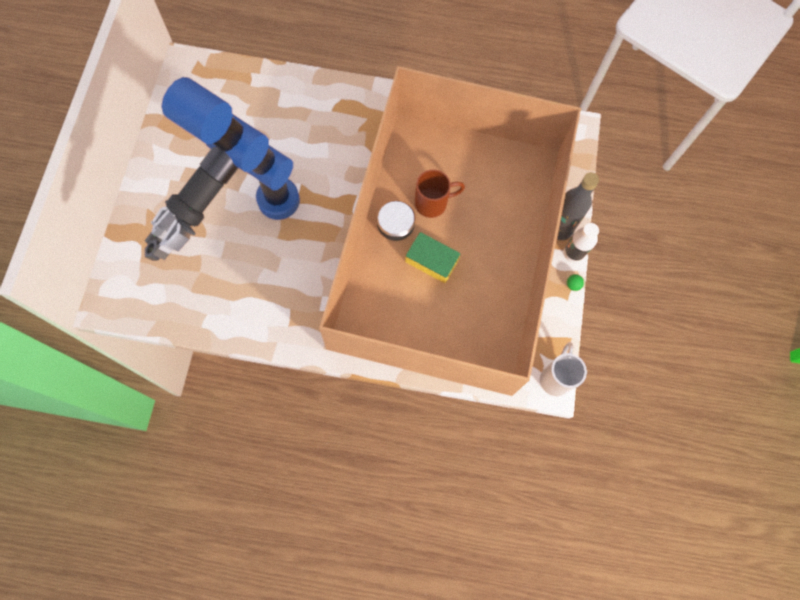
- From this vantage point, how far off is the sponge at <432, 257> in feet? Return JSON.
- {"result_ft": 4.7}
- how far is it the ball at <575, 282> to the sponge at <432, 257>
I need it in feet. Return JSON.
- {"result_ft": 1.0}
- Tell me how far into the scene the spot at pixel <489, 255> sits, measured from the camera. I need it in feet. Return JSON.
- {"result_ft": 4.8}
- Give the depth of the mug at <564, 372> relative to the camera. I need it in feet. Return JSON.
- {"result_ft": 4.6}
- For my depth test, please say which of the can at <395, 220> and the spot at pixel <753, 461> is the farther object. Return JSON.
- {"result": "spot at pixel <753, 461>"}
